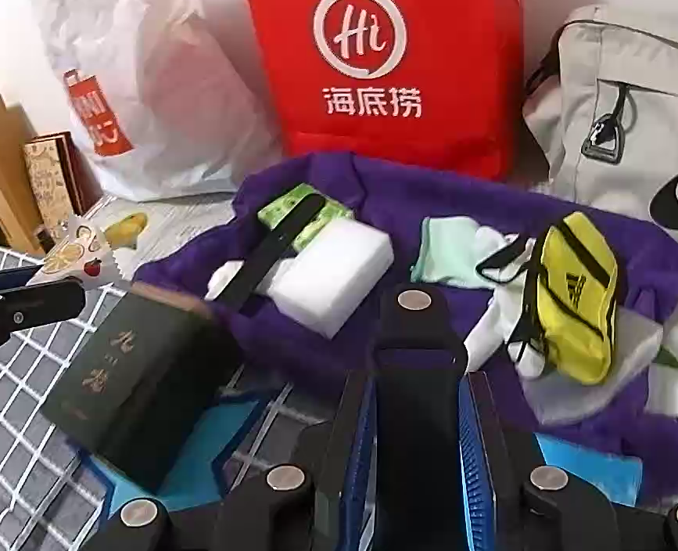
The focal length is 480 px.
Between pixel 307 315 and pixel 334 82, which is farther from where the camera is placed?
pixel 334 82

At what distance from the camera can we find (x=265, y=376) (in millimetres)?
323

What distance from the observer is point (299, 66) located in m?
0.417

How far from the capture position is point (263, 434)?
291 mm

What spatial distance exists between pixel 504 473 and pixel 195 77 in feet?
1.492

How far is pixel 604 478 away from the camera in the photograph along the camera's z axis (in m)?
0.170

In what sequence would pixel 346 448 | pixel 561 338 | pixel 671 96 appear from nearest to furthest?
pixel 346 448 → pixel 561 338 → pixel 671 96

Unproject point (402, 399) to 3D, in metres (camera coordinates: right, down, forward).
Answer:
(0.015, 0.031, 0.116)

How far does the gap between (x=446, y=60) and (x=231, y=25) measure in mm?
318

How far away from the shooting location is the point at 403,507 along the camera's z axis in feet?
0.339

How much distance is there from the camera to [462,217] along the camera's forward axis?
14.65 inches

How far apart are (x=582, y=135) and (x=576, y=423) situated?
228mm

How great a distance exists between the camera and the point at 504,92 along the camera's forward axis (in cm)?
36.1

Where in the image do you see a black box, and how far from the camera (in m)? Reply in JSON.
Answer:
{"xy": [414, 420], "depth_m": 0.113}

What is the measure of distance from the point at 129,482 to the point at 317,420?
141mm

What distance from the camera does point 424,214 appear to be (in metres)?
0.409

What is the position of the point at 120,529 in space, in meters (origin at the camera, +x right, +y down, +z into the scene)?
(-0.037, 0.040, 0.064)

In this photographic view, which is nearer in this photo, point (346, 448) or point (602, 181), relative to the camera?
point (346, 448)
